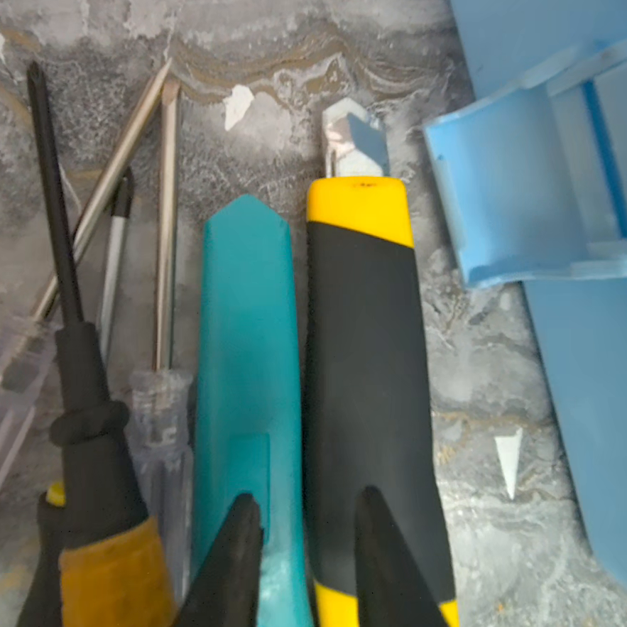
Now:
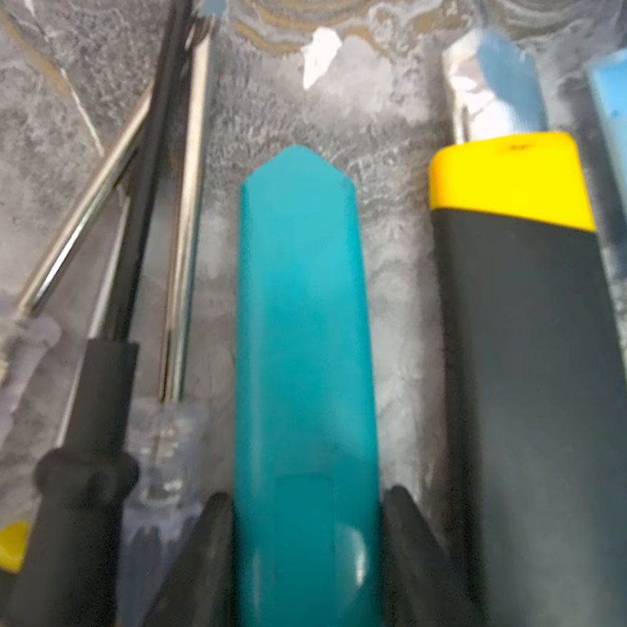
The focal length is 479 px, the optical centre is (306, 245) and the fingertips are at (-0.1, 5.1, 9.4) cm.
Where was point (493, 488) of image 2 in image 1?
[330, 420]
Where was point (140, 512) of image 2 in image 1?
[147, 451]
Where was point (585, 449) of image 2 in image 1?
[395, 393]
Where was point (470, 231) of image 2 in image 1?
[329, 240]
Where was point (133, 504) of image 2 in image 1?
[141, 446]
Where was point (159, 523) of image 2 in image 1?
[162, 458]
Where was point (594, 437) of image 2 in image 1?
[401, 385]
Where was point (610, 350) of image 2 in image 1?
[415, 324]
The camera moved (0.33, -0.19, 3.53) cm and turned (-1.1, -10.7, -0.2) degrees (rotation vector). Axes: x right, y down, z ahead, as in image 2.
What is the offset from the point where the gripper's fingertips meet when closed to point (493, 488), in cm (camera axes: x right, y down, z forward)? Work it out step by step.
In image 1: (330, 420)
Lens distortion: small
With the camera's turn undone = (330, 420) rotated by (1.1, 10.7, 0.2) degrees = (420, 414)
Shift in y = 414 - 488 = -74 px
Pixels from centre = 414 - 245 = 169 px
Depth = (focal length * move down - pixels from centre * move ahead) / shift = (479 * (-0.19) - 169 * 3.53) / (-74) = (-91.01 - 596.57) / (-74) = -687.58 / (-74) = 9.3 cm
Right of the camera ≈ 3.6 cm
Down from the camera ≈ 4.4 cm
From the fingertips = (right, down, depth) - fingertips = (3.6, 4.4, 9.3) - (-0.1, 5.1, 9.4) = (3.7, -0.7, -0.1) cm
Is that point where the fingertips would close? maybe
